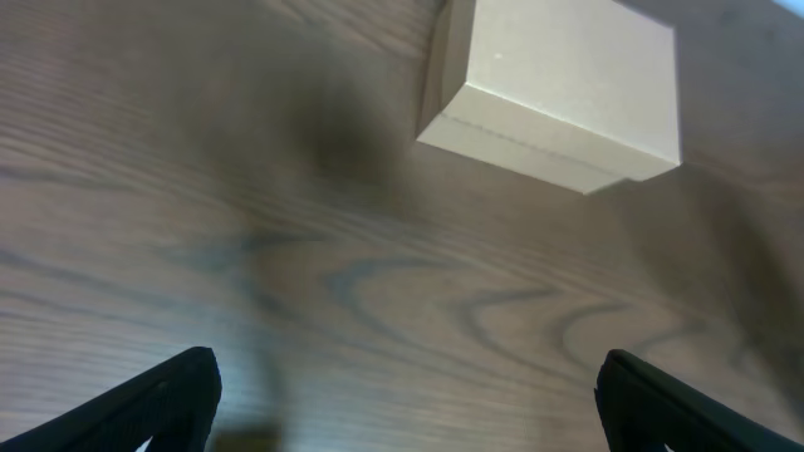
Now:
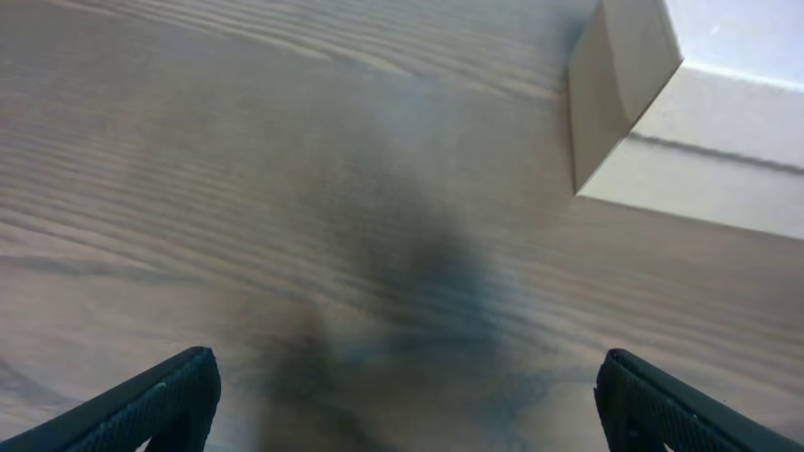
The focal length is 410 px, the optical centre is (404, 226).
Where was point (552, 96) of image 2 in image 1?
[417, 54]
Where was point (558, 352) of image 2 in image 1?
[382, 246]
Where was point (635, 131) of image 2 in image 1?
[444, 112]
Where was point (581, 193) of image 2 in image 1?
[418, 140]
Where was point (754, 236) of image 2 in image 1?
[525, 179]
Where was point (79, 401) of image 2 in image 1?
[55, 268]
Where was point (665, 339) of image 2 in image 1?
[449, 241]
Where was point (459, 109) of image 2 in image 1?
[340, 59]
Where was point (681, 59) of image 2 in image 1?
[466, 80]
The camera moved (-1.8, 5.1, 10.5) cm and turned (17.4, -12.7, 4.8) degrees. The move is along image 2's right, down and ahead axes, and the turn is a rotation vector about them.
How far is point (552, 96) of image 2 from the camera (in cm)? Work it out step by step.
In image 1: (417, 54)
Lens distortion: small
With the camera's turn undone = (417, 54) rotated by (-17.4, 12.7, -4.8) degrees = (497, 181)
Shift in y = 181 - 96 = 85 px
Pixels from centre = 181 - 226 = -45 px
Depth = (focal length · move down - pixels from centre · move ahead) / shift = (410 · 5.1 - (-45) · 10.5) / 85 = (2091 - (-472.5)) / 85 = 2563.5 / 85 = 30.2 cm
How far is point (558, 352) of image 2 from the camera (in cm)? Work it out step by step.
In image 1: (382, 246)
Lens distortion: small
With the camera's turn undone = (382, 246) rotated by (-17.4, 12.7, -4.8) degrees = (483, 376)
Shift in x = 483 - 558 = -75 px
Pixels from centre = 483 - 404 = 79 px
Depth = (focal length · move right - pixels from centre · move ahead) / shift = (410 · (-1.8) - 79 · 10.5) / (-75) = (-738 - 829.5) / (-75) = -1567.5 / (-75) = 20.9 cm
